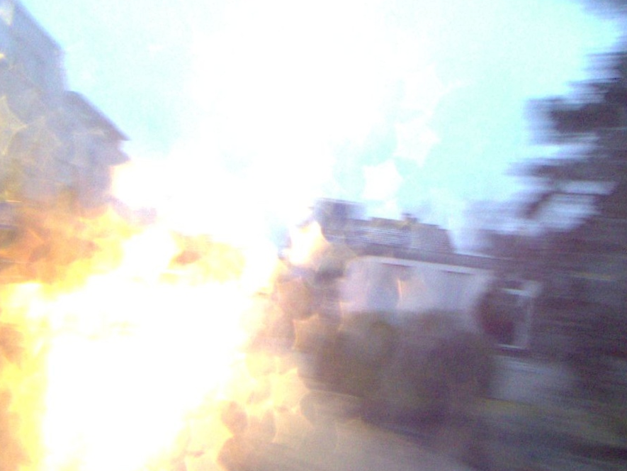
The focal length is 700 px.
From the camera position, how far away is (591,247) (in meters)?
6.94

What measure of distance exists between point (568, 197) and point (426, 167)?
5.37 meters

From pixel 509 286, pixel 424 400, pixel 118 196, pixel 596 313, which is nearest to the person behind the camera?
pixel 596 313

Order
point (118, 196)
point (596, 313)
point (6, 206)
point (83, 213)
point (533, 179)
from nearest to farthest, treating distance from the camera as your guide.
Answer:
1. point (596, 313)
2. point (533, 179)
3. point (6, 206)
4. point (83, 213)
5. point (118, 196)

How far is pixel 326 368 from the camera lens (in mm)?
12153

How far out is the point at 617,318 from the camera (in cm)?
674

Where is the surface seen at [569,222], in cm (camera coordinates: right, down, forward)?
(258, -12, 706)

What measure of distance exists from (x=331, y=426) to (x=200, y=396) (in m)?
2.98

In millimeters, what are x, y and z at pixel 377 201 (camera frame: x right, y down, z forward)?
(1197, -578, 13031)

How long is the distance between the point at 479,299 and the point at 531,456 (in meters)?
19.6

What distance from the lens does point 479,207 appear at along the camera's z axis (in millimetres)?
8371

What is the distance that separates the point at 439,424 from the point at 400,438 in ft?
3.99

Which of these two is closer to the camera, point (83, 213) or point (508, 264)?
point (508, 264)

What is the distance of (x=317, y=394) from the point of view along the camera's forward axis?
1090 centimetres

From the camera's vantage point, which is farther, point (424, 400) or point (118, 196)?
point (118, 196)

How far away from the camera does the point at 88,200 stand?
129 ft

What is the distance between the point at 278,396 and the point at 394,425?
2.13 metres

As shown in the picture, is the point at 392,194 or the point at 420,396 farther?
the point at 392,194

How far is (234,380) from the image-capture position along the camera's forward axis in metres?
12.0

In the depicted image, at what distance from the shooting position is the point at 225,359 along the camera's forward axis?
56.6ft

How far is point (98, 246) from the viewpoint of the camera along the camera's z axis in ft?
128

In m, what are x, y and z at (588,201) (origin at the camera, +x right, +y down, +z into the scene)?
(3.01, -0.35, 7.73)

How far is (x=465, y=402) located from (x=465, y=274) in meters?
18.5
